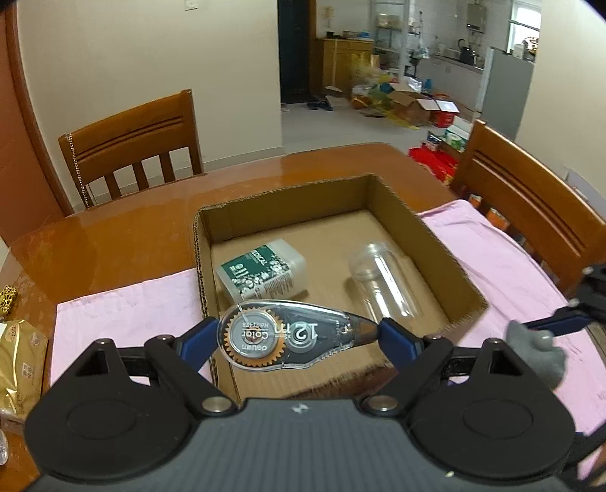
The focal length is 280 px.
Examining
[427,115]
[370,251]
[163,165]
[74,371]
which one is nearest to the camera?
[74,371]

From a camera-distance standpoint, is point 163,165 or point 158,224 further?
point 163,165

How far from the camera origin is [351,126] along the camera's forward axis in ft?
8.80

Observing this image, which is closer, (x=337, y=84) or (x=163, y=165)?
(x=163, y=165)

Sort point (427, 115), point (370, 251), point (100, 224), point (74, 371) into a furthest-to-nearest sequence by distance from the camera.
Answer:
point (427, 115) → point (100, 224) → point (370, 251) → point (74, 371)

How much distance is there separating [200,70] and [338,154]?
1.52 metres

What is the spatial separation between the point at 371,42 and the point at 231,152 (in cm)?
267.5

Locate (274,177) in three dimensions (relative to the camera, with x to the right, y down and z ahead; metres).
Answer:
(-0.048, -0.143, 0.514)

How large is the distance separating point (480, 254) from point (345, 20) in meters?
3.97

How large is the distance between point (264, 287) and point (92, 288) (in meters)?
0.28

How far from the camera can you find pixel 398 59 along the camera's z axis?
3044 mm

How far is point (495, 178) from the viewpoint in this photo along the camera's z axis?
478mm

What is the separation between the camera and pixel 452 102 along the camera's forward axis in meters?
2.76

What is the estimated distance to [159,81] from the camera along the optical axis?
1.42 meters

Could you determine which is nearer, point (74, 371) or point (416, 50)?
point (74, 371)

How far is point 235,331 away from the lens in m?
0.14

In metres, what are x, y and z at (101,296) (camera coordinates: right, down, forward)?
(-0.275, 0.059, 0.320)

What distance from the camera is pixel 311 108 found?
10.156ft

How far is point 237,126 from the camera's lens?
6.182 ft

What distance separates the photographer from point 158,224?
0.42 meters

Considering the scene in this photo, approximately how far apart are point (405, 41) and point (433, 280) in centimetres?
405.5

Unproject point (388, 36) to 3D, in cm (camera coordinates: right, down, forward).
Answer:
(124.4, -304.9, 292.9)

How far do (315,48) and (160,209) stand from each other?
3.65 metres
